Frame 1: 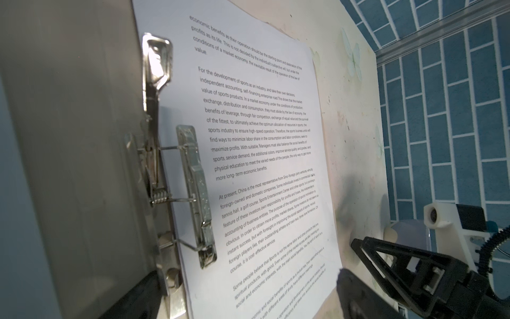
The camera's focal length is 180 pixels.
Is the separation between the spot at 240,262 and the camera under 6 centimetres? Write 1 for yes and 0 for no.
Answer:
0
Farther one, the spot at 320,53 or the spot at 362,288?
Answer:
The spot at 320,53.
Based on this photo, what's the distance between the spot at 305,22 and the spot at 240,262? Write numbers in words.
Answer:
Twenty-nine centimetres.
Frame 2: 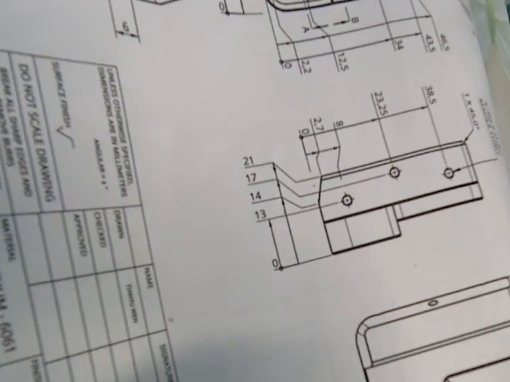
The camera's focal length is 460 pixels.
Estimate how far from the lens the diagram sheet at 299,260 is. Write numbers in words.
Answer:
Thirteen centimetres.
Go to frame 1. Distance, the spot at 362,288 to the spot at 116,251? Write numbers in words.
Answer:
Twelve centimetres.
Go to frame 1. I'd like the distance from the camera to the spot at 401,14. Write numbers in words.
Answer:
Forty-three centimetres.
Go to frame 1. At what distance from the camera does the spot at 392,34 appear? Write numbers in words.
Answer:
Forty-nine centimetres.
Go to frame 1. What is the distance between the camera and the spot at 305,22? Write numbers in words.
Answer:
Twenty-five centimetres.
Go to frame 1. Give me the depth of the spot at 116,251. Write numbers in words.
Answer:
Nine centimetres.
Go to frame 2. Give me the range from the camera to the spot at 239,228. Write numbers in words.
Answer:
Thirteen centimetres.
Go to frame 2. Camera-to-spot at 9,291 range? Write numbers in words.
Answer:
Nine centimetres.
